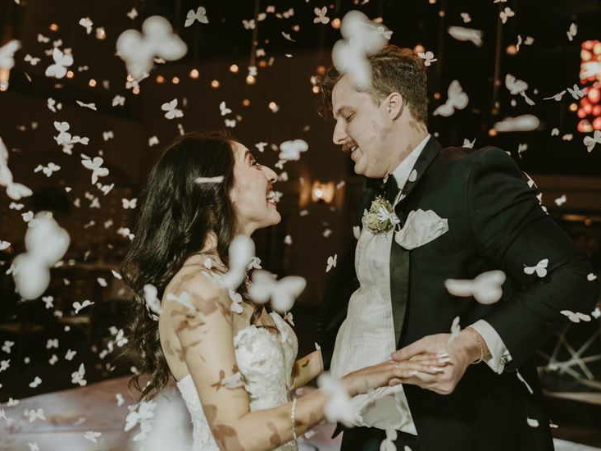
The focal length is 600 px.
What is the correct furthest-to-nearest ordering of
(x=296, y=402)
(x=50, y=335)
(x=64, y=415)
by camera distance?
1. (x=50, y=335)
2. (x=64, y=415)
3. (x=296, y=402)

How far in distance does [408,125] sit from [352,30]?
0.62m

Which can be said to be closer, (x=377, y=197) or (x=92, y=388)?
(x=377, y=197)

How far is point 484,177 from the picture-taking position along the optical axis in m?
1.66

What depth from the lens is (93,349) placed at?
736 cm

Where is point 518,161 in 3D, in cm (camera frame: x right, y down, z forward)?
(277, -82, 753)

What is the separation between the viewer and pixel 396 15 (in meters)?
6.75

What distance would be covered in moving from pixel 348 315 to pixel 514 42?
178 inches

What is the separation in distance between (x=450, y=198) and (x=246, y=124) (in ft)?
31.7

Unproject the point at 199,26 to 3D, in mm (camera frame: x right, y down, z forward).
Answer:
(-1496, -2950, 8866)

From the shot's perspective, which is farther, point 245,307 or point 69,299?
point 69,299

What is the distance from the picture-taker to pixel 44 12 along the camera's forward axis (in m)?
7.43

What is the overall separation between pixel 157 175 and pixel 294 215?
9464 mm

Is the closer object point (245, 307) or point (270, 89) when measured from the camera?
point (245, 307)

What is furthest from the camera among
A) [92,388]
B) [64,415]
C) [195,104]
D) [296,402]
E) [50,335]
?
[195,104]

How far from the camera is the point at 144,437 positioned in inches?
163

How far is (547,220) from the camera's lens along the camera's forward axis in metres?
1.59

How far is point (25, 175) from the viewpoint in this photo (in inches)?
321

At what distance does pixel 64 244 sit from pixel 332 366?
6953mm

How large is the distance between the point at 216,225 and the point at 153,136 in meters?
8.35

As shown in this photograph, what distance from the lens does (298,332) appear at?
30.1ft

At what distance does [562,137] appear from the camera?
23.0ft

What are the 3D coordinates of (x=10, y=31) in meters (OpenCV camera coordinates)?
(-3.44, -2.30, 7.11)
